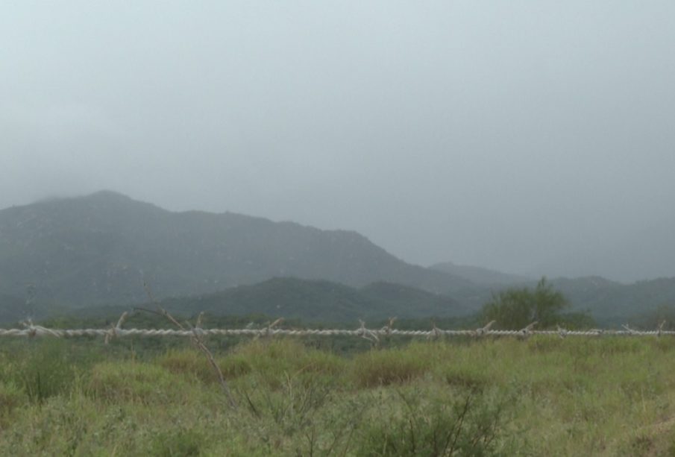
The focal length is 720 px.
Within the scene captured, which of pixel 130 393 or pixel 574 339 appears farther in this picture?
pixel 574 339

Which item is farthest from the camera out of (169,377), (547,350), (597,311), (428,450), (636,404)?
(597,311)

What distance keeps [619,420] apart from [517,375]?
1.87 m

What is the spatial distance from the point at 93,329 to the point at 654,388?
436 cm

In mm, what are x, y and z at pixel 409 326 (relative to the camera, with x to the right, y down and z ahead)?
(3503, 4780, 35406)

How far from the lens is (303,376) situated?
5.86 metres

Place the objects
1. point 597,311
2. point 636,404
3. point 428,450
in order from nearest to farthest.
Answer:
point 428,450 → point 636,404 → point 597,311

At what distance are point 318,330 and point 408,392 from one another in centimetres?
249

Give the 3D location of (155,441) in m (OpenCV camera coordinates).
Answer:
(-0.84, 0.98, 3.34)

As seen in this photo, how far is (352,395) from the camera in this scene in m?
5.32

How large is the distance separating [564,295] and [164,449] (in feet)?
61.7

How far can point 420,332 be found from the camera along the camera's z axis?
7.16m

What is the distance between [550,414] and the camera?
4.81m

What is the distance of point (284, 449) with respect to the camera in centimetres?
330

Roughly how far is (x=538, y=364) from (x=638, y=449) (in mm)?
3385

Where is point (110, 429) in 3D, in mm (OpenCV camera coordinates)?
(-1122, 993, 3582)

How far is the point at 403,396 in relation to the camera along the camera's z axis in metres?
3.53

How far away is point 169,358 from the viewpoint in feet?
22.9

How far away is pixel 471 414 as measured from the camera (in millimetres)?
3486

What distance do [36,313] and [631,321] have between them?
63.5 m

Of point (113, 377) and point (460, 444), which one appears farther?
point (113, 377)

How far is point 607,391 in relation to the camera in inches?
218
